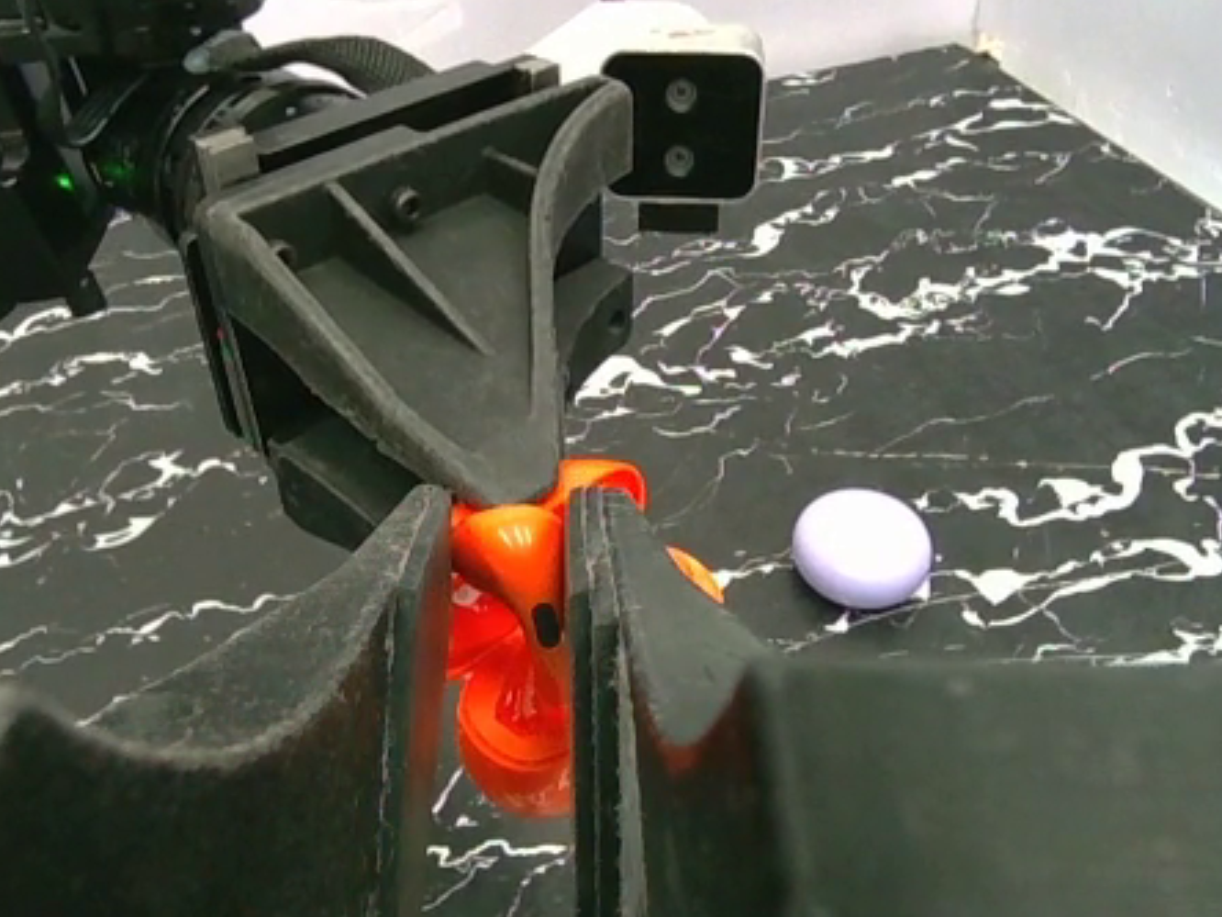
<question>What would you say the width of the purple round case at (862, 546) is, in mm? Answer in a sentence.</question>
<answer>To fit around the purple round case at (862, 546), the fingers should spread 49 millimeters.</answer>
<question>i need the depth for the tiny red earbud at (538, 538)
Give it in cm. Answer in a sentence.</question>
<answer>The tiny red earbud at (538, 538) lies at roughly 14.3 centimeters from the camera.</answer>
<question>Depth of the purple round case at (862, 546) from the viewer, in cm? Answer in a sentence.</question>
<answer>From where the picture was taken, the purple round case at (862, 546) is about 38.8 centimeters away.</answer>
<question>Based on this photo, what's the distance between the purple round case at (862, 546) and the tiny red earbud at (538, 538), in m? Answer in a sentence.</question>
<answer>Between the purple round case at (862, 546) and the tiny red earbud at (538, 538), the distance is 0.270 meters.</answer>
